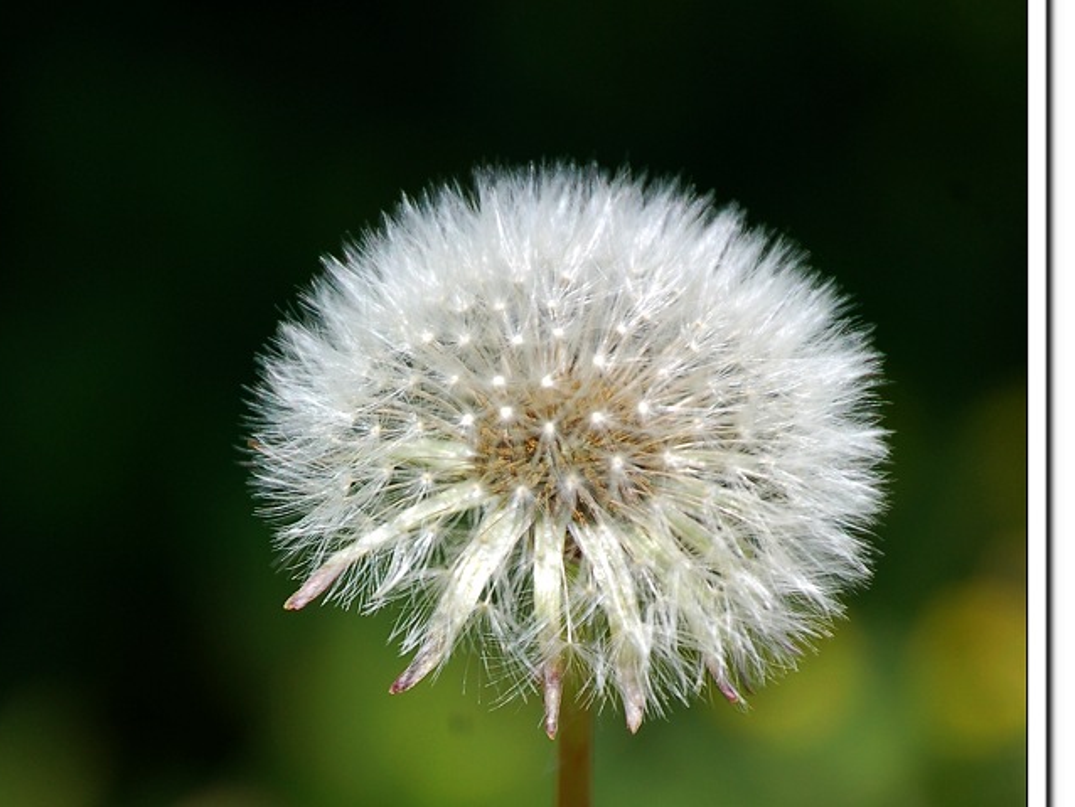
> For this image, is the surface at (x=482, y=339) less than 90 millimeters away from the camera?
no
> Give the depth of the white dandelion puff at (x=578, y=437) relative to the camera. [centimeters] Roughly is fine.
~18 centimeters
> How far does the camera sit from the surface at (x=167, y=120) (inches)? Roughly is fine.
~12 inches
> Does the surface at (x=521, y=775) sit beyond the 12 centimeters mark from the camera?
yes
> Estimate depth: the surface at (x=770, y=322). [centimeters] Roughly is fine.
~19 centimeters
